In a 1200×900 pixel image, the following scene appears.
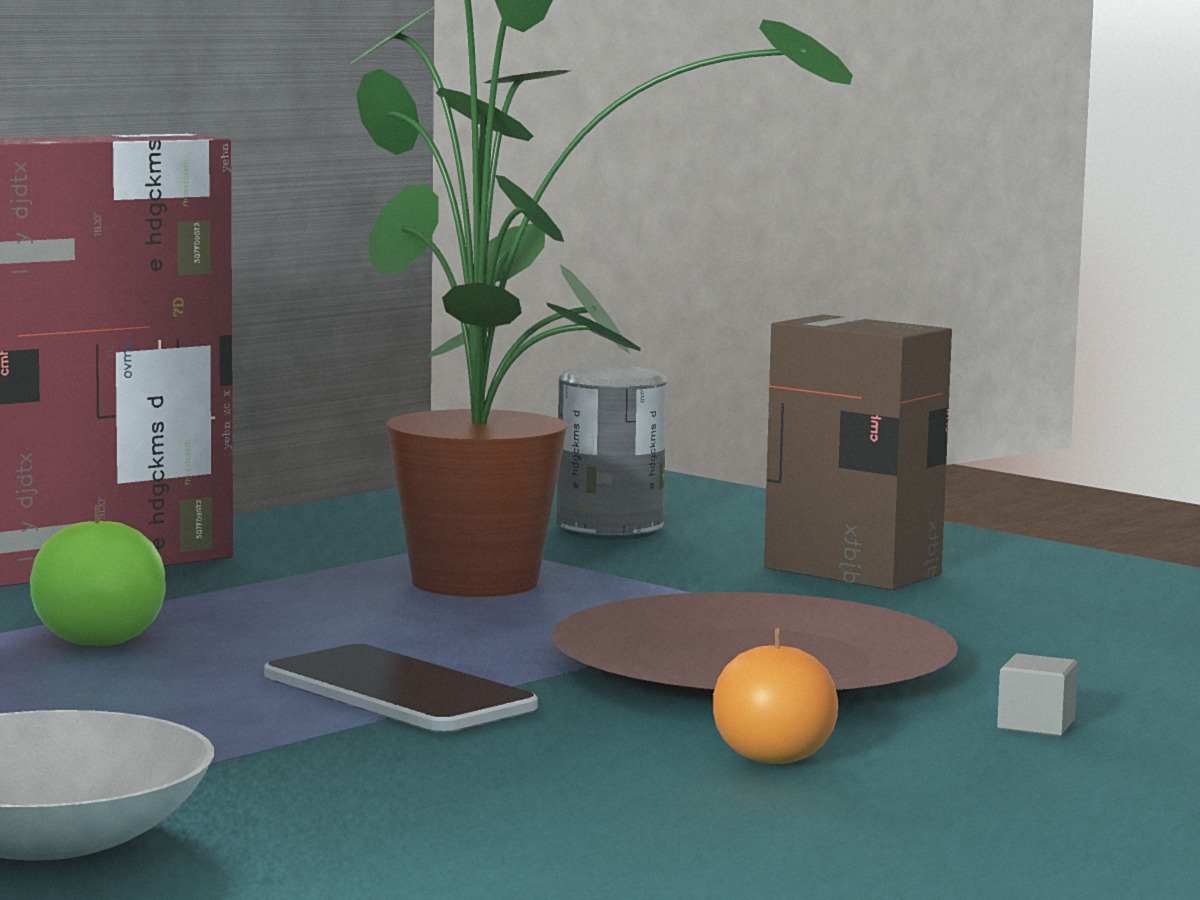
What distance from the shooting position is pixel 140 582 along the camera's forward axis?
1.495 m

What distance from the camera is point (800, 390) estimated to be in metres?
1.718

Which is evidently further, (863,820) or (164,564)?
(164,564)

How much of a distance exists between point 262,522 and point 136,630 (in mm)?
363

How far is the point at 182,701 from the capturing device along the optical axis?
1.409 meters

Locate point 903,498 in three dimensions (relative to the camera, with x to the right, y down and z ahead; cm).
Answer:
(19.1, 3.0, 169.2)

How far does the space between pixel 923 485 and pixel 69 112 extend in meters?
0.698

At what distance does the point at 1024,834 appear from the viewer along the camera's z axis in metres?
1.218

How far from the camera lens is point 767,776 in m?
1.299

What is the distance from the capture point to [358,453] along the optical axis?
2.223 m

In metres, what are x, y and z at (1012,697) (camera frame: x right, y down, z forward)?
(0.211, 0.127, 1.381)

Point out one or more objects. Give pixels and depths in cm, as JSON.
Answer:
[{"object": "cube", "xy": [1037, 694], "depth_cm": 137.5}, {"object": "can", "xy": [612, 452], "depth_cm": 181.6}]

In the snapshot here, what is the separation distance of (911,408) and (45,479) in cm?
54.0

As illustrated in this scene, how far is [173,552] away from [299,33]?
0.555m

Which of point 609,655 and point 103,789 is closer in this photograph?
point 103,789

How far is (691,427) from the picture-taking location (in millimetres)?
6161

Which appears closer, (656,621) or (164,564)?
(656,621)

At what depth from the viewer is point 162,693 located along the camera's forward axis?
1.424m
